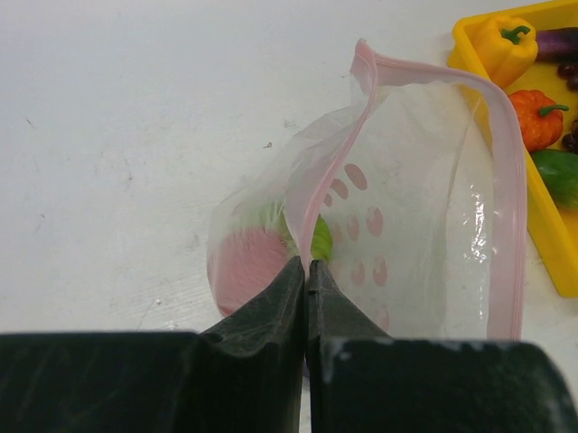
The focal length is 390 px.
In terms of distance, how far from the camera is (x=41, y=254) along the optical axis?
1.397 ft

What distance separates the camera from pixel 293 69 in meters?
0.51

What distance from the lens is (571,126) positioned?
48.4cm

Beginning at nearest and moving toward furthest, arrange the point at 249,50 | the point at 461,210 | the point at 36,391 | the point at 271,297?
the point at 36,391 → the point at 271,297 → the point at 461,210 → the point at 249,50

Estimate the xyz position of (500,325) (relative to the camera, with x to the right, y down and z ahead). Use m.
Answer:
(0.072, 0.037, 0.126)

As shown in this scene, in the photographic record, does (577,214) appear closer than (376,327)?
No

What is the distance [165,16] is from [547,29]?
518 millimetres

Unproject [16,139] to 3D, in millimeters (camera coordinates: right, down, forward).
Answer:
(-303, -86, 462)

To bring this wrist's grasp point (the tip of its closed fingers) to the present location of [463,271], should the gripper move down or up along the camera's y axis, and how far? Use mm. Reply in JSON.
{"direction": "down", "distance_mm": 27}

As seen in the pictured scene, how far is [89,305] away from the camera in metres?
0.41

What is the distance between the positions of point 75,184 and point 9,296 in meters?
0.13

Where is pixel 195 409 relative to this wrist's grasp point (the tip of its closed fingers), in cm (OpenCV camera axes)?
(-1.7, 0.0, -11.2)

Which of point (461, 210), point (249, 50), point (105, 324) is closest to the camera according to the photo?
point (461, 210)

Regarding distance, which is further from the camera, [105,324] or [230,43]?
[230,43]

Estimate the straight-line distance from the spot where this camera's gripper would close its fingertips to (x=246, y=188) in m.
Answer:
0.31

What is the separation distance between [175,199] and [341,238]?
0.23 metres

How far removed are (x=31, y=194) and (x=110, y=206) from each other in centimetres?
8.4

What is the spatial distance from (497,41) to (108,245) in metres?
0.49

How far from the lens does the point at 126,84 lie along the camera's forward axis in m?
0.49

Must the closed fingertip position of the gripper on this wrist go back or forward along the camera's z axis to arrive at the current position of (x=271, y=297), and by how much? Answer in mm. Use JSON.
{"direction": "back", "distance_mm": 48}

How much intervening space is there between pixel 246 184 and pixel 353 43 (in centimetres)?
24.9

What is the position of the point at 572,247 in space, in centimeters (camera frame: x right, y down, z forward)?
(30.0, 3.3, 38.6)

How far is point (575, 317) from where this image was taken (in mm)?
424

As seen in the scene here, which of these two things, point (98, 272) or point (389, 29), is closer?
point (98, 272)

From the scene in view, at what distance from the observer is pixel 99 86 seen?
1.599 ft

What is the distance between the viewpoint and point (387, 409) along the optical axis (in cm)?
2.8

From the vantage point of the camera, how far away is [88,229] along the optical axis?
0.44 meters
